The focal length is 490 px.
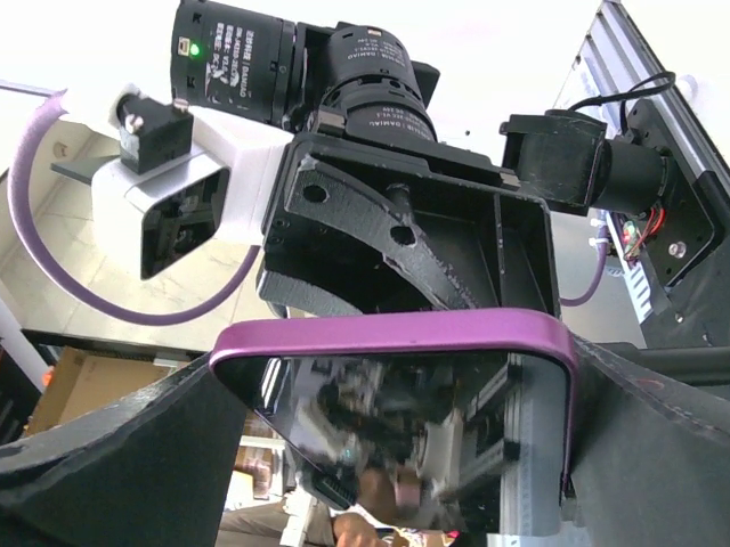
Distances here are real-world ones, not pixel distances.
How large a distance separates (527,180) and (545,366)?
0.340m

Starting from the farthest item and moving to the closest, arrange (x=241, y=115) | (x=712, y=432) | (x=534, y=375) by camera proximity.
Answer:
(x=241, y=115), (x=534, y=375), (x=712, y=432)

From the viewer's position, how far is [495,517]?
4.95 inches

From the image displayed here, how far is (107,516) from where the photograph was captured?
0.228ft

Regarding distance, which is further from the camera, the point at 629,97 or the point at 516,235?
the point at 629,97

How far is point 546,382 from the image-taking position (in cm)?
10.2

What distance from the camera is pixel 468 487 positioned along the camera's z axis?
0.123 meters

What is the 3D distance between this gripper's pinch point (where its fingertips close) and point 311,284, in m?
0.065

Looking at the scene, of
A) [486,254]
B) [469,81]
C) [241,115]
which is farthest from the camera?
[469,81]

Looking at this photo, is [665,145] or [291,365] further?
[665,145]

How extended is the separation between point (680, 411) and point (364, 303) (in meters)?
0.133

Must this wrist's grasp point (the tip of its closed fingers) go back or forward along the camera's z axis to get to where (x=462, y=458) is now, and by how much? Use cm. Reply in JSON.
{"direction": "back", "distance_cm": 3.0}

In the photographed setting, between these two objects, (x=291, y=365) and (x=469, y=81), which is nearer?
(x=291, y=365)

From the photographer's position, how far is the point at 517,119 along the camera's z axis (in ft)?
1.348

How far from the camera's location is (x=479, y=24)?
0.652 m

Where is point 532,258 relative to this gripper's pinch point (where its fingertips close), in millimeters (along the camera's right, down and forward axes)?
(55, -25, 37)

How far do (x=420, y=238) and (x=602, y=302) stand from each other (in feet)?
1.349

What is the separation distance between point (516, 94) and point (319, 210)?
64.7cm

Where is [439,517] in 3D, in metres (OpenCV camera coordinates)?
(0.020, 0.066, 0.130)

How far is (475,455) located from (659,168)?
1.339ft

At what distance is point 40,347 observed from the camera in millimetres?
4378

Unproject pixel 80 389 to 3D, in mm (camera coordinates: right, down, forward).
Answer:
(-2404, 983, 4321)

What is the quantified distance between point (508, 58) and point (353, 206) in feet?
2.028

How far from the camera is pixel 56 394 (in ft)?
14.267

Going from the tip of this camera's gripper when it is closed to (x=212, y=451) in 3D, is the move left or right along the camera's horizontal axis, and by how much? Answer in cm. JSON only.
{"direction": "left", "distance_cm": 4.4}

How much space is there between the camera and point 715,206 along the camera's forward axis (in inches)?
14.21

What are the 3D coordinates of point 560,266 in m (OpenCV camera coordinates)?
(0.253, -0.010, 0.619)
